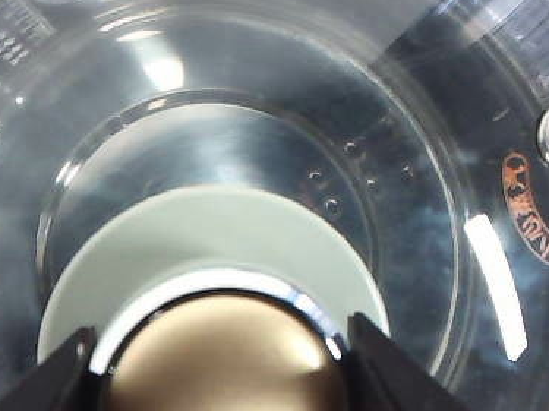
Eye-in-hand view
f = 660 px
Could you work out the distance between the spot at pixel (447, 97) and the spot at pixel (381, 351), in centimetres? That's roughly 13.2 centimetres.
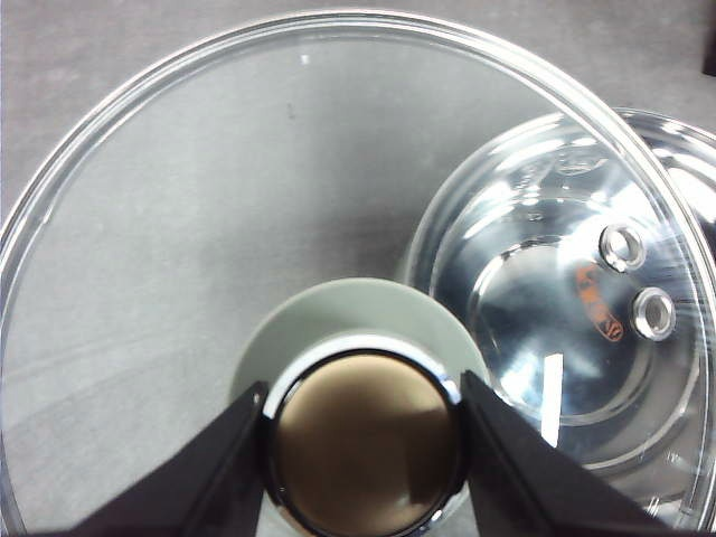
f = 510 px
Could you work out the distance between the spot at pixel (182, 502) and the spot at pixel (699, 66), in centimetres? That's roughly 56.2 centimetres.
